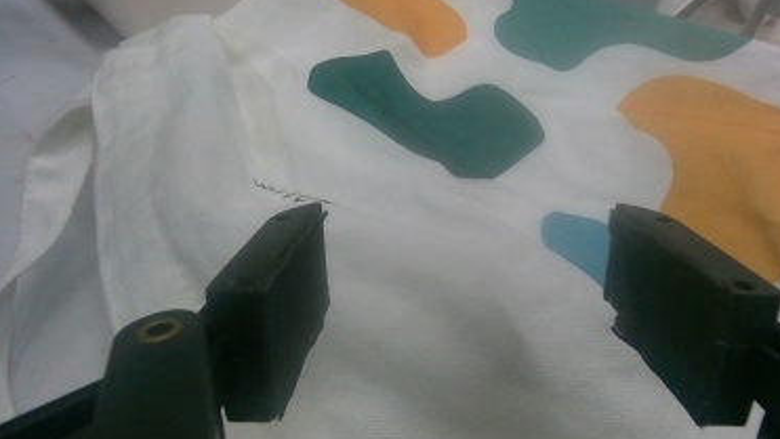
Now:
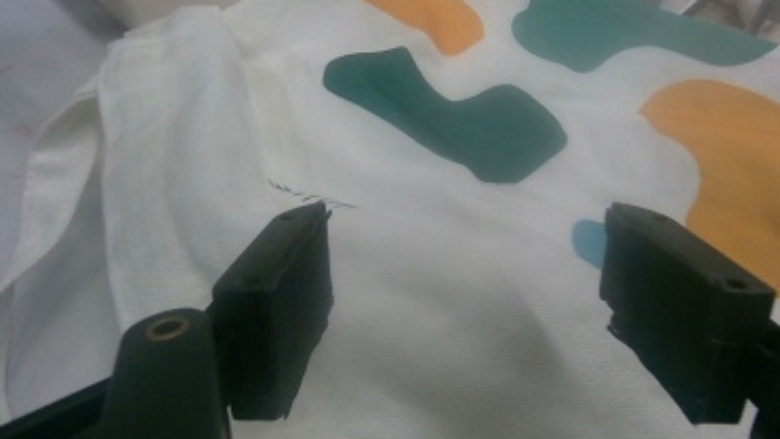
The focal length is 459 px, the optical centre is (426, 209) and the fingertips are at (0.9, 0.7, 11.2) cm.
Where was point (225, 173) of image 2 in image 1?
[210, 173]
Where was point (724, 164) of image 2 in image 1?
[696, 157]
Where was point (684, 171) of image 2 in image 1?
[658, 164]
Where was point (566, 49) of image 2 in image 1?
[547, 48]
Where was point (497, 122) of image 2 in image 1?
[476, 121]
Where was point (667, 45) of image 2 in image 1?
[645, 42]
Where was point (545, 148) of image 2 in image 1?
[523, 144]
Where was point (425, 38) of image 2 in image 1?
[408, 42]
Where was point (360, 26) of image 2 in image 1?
[345, 30]
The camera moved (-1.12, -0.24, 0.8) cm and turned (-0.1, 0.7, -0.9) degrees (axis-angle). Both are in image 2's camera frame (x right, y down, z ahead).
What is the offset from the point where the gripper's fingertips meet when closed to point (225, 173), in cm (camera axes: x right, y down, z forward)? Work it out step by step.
In image 1: (210, 173)
Lens distortion: small
With the camera's turn undone = (210, 173) rotated by (0.1, -0.7, 0.9) degrees = (204, 169)
Shift in x = 204 - 225 = -21 px
Pixels from centre = 204 - 426 = -222 px
Depth = (focal length * move right - pixels from centre * move ahead) / shift = (459 * (-1.12) - (-222) * 0.8) / (-21) = (-514.08 - (-177.6)) / (-21) = -336.48 / (-21) = 16.0 cm
Right of the camera = (x - centre x) * depth / focal length = (225 - 426) * 16.0 / 459 = -7.0 cm
Down from the camera = (y - centre y) * depth / focal length = (173 - 209) * 16.0 / 459 = -1.3 cm
Offset = (right, down, depth) - fingertips = (-7.0, -1.3, 16.0) - (0.9, 0.7, 11.2) = (-7.9, -2.0, 4.8) cm
Is that point where the fingertips would close? no
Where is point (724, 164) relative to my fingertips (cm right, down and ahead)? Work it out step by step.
In image 1: (696, 157)
Lens distortion: small
With the camera's turn undone = (696, 157) rotated by (0.1, -0.7, 0.9) degrees = (689, 161)
Shift in x = 689 - 724 = -35 px
Pixels from centre = 689 - 426 = 263 px
Depth = (focal length * move right - pixels from centre * move ahead) / shift = (459 * (-1.12) - 263 * 0.8) / (-35) = (-514.08 - 210.4) / (-35) = -724.48 / (-35) = 20.7 cm
Right of the camera ≈ 13.6 cm
Down from the camera ≈ -2.0 cm
Offset = (right, down, depth) - fingertips = (13.6, -2.0, 20.7) - (0.9, 0.7, 11.2) = (12.7, -2.7, 9.5) cm
Is that point where the fingertips would close? no
